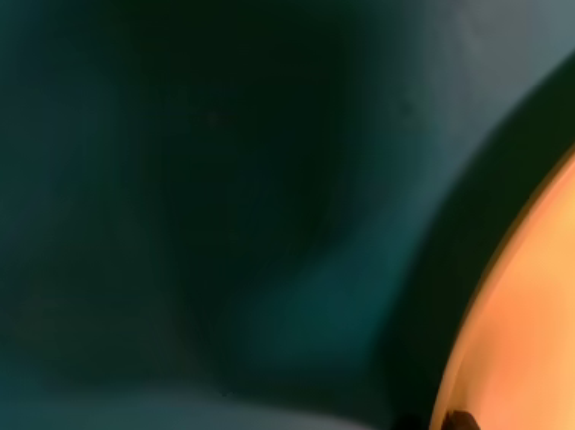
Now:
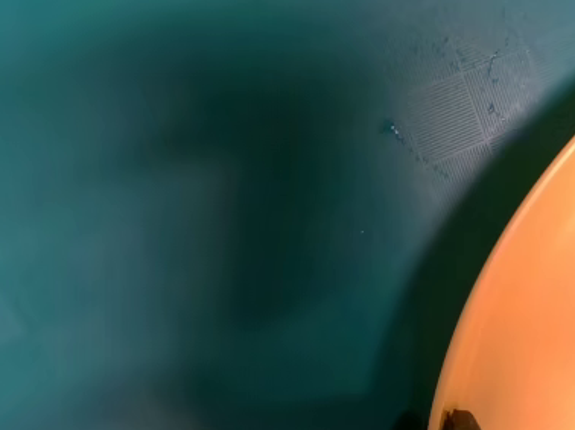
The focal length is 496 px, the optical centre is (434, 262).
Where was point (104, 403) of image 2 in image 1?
out of view
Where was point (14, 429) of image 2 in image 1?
out of view
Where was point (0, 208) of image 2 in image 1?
out of view
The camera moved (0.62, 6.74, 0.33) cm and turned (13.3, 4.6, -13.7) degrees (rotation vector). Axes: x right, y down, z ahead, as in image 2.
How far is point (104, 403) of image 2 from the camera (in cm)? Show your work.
In image 1: out of view, so can't triangulate
Estimated depth ≈ 8.8 cm
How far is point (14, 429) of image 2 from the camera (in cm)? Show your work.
In image 1: out of view, so can't triangulate
Estimated depth ≈ 8.6 cm
